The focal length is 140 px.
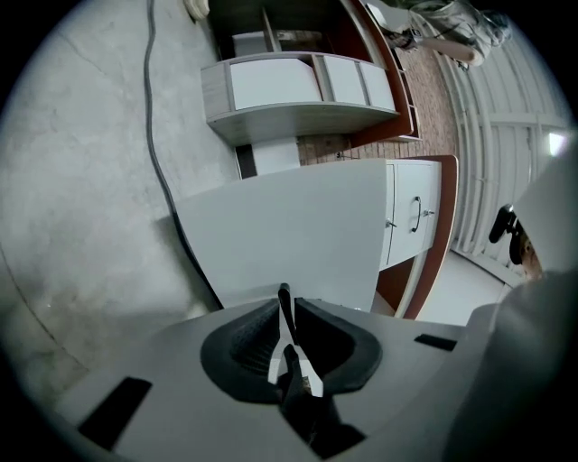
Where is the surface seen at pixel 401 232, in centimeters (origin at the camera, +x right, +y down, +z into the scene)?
(34.1, 0.2, 34.6)

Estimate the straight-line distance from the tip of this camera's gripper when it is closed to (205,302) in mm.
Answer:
183

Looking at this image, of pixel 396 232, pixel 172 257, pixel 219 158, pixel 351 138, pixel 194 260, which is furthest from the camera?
pixel 351 138

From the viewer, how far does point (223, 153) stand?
0.45 metres

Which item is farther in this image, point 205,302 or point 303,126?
point 303,126

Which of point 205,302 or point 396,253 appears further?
point 396,253

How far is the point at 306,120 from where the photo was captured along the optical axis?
0.45m

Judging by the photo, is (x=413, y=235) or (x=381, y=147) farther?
(x=381, y=147)

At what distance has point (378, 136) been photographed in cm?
51.6

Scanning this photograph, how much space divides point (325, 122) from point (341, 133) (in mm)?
334

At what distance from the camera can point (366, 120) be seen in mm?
458

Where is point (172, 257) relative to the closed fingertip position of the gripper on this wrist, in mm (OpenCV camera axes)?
(-164, -18, 40)

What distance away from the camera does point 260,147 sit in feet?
2.18

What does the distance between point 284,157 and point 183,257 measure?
27.91 inches

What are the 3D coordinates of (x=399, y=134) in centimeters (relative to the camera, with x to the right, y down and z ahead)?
(46.0, -40.4, 40.2)

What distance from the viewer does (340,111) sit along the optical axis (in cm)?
37.7

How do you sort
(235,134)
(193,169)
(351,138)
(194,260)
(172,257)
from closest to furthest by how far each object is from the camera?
(172,257) < (194,260) < (193,169) < (235,134) < (351,138)

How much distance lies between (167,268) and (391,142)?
132.4 cm

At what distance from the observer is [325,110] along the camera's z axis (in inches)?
14.53

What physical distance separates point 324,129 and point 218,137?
0.51 m

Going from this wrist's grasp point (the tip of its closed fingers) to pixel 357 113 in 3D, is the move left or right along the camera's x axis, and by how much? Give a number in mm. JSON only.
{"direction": "right", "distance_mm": 251}

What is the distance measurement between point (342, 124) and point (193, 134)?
2.051 ft

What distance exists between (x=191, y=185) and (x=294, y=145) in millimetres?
650

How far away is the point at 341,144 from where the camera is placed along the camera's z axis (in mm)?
750

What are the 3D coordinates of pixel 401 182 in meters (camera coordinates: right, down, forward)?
(0.301, -0.132, 0.293)

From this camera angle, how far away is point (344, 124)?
51.5 cm

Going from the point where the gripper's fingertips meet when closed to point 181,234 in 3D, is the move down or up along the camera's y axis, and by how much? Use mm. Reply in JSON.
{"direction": "up", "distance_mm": 50}
